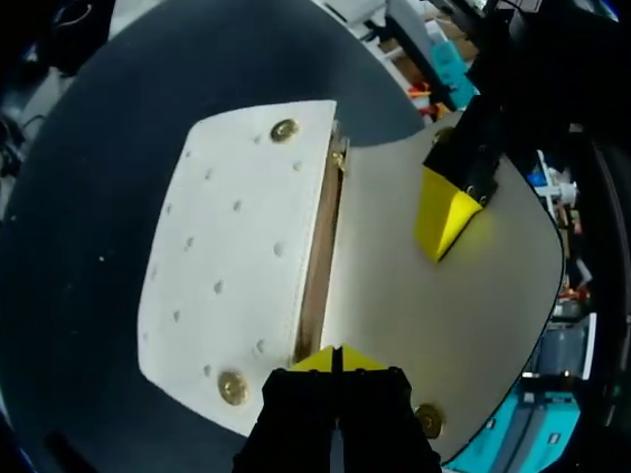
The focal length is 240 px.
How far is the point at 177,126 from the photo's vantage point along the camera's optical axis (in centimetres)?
19.7

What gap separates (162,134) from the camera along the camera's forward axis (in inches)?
7.36

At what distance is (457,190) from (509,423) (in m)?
0.94

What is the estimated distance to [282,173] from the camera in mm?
137

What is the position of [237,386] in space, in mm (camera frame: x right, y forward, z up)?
(-43, 101, -77)

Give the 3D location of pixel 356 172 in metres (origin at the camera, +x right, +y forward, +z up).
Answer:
(0.027, 0.158, 0.044)

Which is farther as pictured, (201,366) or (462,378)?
(201,366)

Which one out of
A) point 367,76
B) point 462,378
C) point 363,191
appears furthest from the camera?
point 367,76

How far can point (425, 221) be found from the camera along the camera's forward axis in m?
0.11

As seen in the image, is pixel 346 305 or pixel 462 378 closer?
pixel 462 378

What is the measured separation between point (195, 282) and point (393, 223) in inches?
4.96

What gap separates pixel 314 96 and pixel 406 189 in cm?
28.1

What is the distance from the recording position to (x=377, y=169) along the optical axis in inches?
5.87

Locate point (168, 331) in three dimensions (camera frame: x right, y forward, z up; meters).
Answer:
(-0.097, 0.123, -0.058)

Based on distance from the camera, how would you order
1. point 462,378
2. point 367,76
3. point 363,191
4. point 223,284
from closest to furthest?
point 462,378 < point 223,284 < point 363,191 < point 367,76

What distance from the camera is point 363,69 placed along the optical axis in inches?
16.95

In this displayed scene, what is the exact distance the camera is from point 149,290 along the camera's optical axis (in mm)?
147

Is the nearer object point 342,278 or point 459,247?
point 459,247

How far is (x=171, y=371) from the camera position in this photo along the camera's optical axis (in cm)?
11.2

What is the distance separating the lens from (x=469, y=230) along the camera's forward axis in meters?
0.10

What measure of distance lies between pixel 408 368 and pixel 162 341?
15.2 centimetres

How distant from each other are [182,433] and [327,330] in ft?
0.70

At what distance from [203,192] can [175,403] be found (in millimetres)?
203
